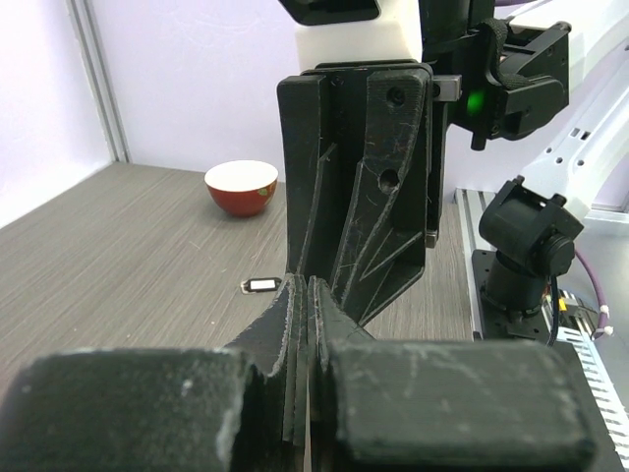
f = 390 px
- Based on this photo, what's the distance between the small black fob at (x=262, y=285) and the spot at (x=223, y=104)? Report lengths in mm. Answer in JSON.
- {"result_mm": 419}
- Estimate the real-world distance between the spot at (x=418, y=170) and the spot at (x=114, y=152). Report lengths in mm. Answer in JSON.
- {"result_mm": 846}
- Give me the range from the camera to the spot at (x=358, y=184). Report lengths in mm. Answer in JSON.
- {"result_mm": 163}
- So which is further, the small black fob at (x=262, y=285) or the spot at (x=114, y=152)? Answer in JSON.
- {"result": "spot at (x=114, y=152)"}
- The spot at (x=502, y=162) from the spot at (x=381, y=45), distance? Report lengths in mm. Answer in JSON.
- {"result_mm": 613}
